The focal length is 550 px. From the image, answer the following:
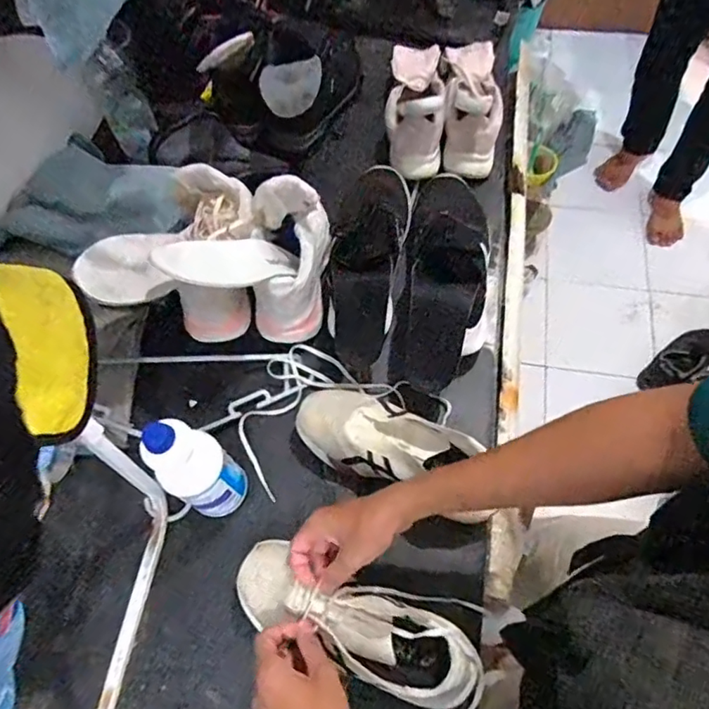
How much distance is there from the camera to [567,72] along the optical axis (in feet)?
5.80

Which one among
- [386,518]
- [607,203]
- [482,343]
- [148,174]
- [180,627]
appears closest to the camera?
[386,518]

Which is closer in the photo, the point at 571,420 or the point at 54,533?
the point at 571,420

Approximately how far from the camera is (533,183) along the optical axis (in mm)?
1691

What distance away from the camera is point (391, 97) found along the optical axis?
2.818 ft

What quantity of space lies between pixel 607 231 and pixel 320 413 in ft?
4.43

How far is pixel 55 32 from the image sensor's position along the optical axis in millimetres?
524

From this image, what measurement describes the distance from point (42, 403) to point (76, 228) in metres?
0.51

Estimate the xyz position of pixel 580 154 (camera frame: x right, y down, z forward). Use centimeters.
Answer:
(72.9, -64.5, 176.2)

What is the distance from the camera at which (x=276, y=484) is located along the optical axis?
670mm

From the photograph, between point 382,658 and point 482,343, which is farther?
point 482,343

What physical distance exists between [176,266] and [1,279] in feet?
0.77

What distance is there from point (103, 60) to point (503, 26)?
2.333 ft

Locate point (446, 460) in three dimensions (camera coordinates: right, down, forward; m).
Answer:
(0.106, 0.122, 0.632)

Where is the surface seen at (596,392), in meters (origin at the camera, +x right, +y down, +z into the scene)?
(0.649, 0.103, 1.469)

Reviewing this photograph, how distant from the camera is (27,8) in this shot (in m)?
0.49

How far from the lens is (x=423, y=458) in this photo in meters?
0.62

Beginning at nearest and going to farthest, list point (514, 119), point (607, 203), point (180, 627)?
point (180, 627) < point (514, 119) < point (607, 203)

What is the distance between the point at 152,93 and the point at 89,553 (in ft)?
2.32

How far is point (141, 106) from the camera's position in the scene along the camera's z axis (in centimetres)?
83.2

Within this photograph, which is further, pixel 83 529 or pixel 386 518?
pixel 83 529

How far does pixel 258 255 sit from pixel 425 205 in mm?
263

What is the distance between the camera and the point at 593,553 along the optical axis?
522 mm
